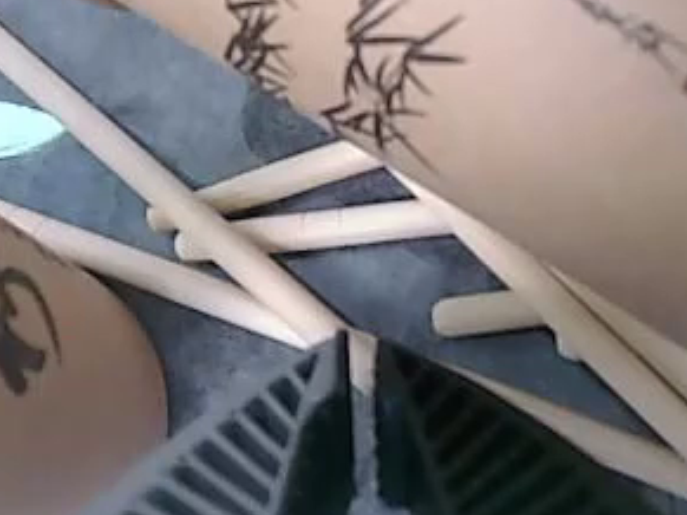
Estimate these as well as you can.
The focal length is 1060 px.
Q1. What's the range from the camera to the spot at (416,258)?
(A) 6 in
(B) 13 in
(C) 1 in
(D) 3 in
A1. A

Q2. What depth would a depth sensor at the camera report for the spot at (296,128)?
(A) 7 in
(B) 14 in
(C) 29 in
(D) 61 in
A2. A

Q3. From where the camera sits, does the spot at (645,374) lie nearer than the spot at (246,199)?
(A) Yes
(B) No
A3. A

Q4. Is the spot at (419,3) nearer to the camera than the spot at (197,277), or the other way round?
(A) the spot at (197,277)
(B) the spot at (419,3)
A4. B

Q5. Find the depth of the spot at (522,459).
(A) 2 in
(B) 1 in
(C) 3 in
(D) 4 in
A5. D

